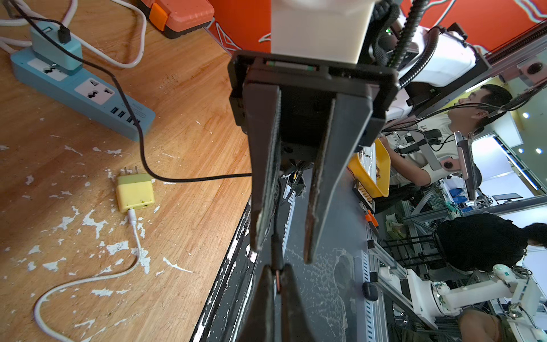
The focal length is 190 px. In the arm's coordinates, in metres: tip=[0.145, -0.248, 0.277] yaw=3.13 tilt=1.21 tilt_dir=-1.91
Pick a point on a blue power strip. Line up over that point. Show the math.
Blue power strip: pixel (88, 94)
Spot straight below the gripper: (152, 298)
Error right in the picture: about -0.169 m
Error up in the picture: about 0.228 m
Picture right, in the arm's axes = (cos(yaw), sin(yaw)) = (cos(3.13), sin(3.13)) = (-1.000, 0.012)
Picture up, in the arm's axes = (-sin(yaw), cos(yaw)) = (-0.012, -1.000)
Move = error right * picture right + error up * picture up = -0.169 * (-1.000, 0.012) + 0.228 * (-0.012, -1.000) = (0.166, -0.230) m
Target = tip + move = (0.145, -0.248) + (0.166, -0.230) = (0.311, -0.478) m
Length of the move = sqrt(0.166^2 + (-0.230)^2) = 0.284 m
Lined up before the move (within 0.02 m)? 0.284 >= 0.02, so no
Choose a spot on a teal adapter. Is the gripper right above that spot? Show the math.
Teal adapter: pixel (53, 51)
Spot straight below the gripper: (152, 298)
Error right in the picture: about -0.210 m
Error up in the picture: about 0.242 m
Picture right, in the arm's axes = (cos(yaw), sin(yaw)) = (cos(3.13), sin(3.13)) = (-1.000, 0.012)
Picture up, in the arm's axes = (-sin(yaw), cos(yaw)) = (-0.012, -1.000)
Move = error right * picture right + error up * picture up = -0.210 * (-1.000, 0.012) + 0.242 * (-0.012, -1.000) = (0.207, -0.245) m
Target = tip + move = (0.145, -0.248) + (0.207, -0.245) = (0.352, -0.493) m
Length of the move = sqrt(0.207^2 + (-0.245)^2) = 0.321 m
Lined up (within 0.02 m)? 0.321 >= 0.02, so no
